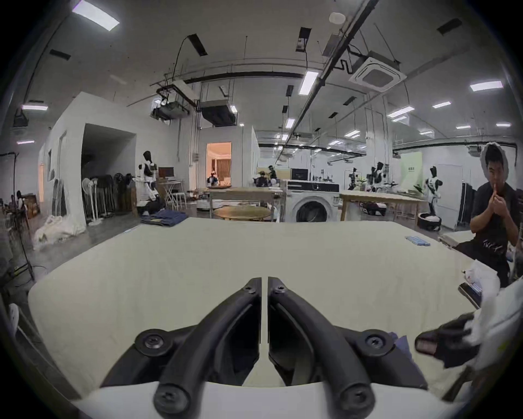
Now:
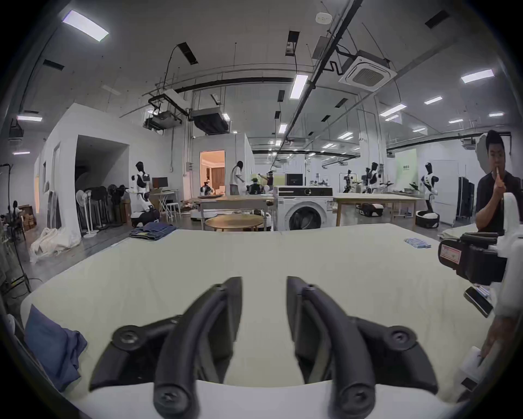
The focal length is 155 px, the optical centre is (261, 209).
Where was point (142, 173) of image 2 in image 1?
[149, 162]
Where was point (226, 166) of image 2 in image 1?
[232, 158]
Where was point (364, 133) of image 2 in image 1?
[371, 132]
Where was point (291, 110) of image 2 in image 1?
[299, 106]
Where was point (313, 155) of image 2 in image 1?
[319, 151]
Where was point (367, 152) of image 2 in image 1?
[373, 151]
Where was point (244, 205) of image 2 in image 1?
[251, 197]
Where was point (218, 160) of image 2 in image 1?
[224, 152]
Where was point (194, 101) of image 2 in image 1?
[202, 92]
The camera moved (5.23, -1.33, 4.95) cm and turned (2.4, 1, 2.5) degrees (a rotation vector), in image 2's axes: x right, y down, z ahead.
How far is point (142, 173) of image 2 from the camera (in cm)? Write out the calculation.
In image 1: (149, 162)
Lens distortion: too large to triangulate
Depth ~ 284.6 cm
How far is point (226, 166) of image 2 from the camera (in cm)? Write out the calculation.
In image 1: (232, 158)
Lens distortion: small
Corrected for the turn = (232, 158) rotated by (-2.4, -1, -2.5) degrees = (228, 166)
Disparity in x = 228 - 226 = 2 px, too small to triangulate
Depth ~ 613.6 cm
